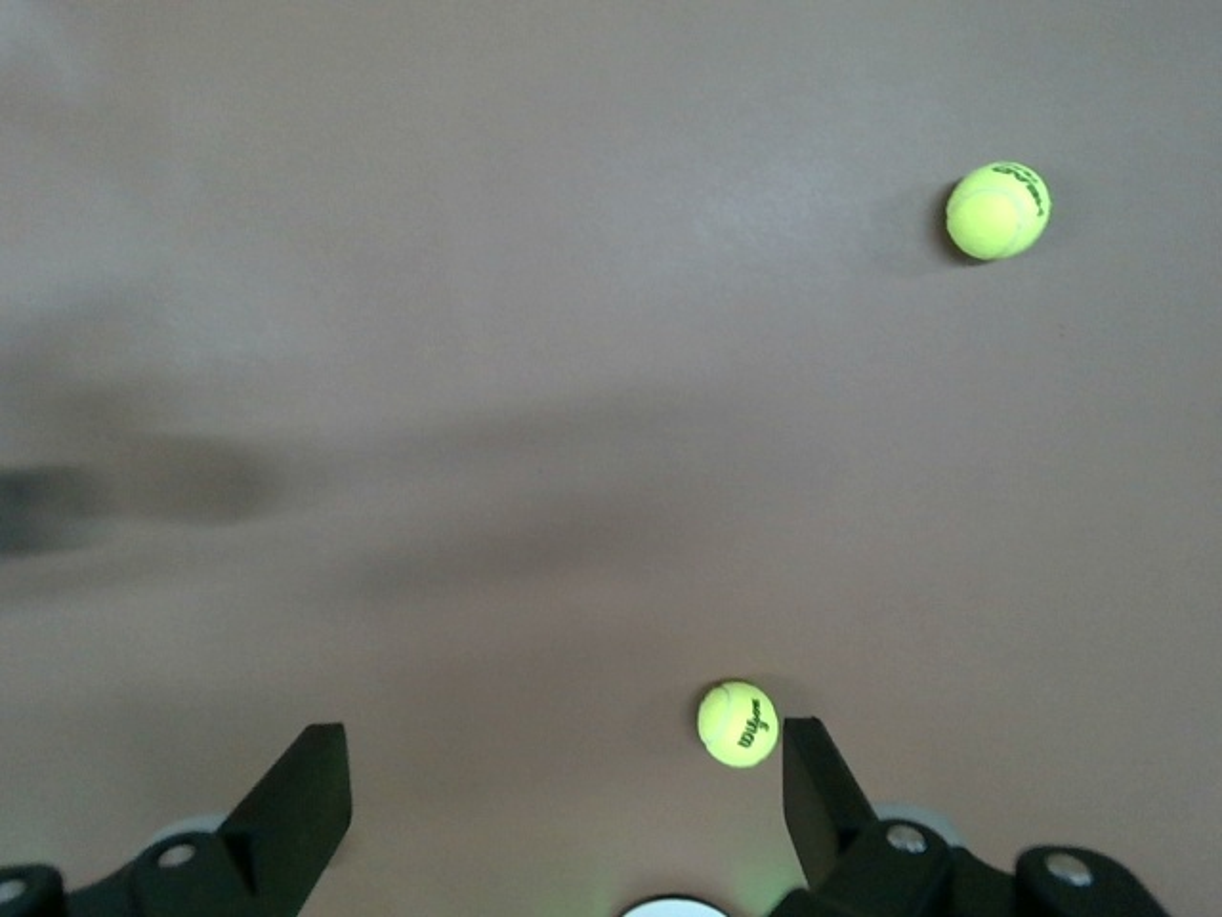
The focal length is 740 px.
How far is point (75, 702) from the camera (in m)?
0.72
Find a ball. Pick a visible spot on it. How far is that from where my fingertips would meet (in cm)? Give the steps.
Where the fingertips would meet: pixel (567, 730), depth ≈ 16.4 cm
Ball: pixel (737, 723), depth ≈ 60.8 cm
Forward = object depth − fingertip depth = 60.8 − 16.4 = 44.4 cm
Right of the fingertips ≈ 11.2 cm
Down from the fingertips ≈ 15.6 cm
Straight-line distance = √(forward² + right² + down²) = √(44.4² + 11.2² + 15.6²) = 48.4 cm
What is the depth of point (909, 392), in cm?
59.3
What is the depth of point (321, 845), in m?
0.13
